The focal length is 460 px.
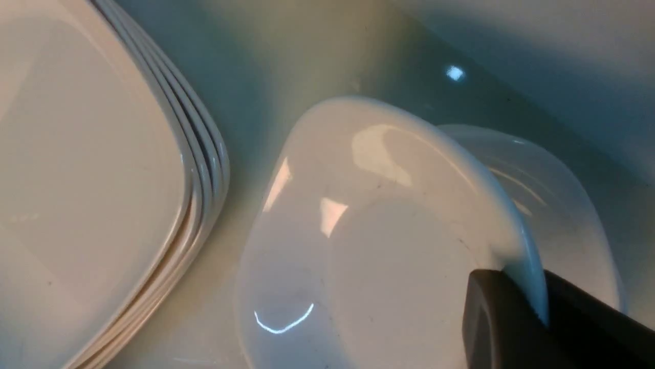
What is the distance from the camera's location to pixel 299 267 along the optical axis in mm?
178

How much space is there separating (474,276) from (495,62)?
13.5cm

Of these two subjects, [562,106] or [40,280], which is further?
[40,280]

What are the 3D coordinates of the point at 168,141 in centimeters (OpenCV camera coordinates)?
(-7.7, -2.3, 22.1)

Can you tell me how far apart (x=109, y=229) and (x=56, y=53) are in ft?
0.353

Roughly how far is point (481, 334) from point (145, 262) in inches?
7.57

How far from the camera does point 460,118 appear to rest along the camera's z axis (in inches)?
8.66

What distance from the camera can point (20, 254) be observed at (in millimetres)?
293

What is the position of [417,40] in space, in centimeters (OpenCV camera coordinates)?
(4.3, -7.3, 22.7)

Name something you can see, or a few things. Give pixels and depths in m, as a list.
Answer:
- small white dish [368, 246]: 0.162 m

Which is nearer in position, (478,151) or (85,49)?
(478,151)

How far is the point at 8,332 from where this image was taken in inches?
11.50

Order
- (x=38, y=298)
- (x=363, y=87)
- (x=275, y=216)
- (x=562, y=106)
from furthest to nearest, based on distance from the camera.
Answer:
(x=38, y=298)
(x=363, y=87)
(x=562, y=106)
(x=275, y=216)

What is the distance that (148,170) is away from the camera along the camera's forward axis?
0.246 metres

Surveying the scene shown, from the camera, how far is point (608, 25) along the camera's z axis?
0.640ft

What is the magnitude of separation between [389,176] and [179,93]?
0.144 meters

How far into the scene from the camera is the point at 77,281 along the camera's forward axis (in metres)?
0.272

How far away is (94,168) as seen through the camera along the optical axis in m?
0.266
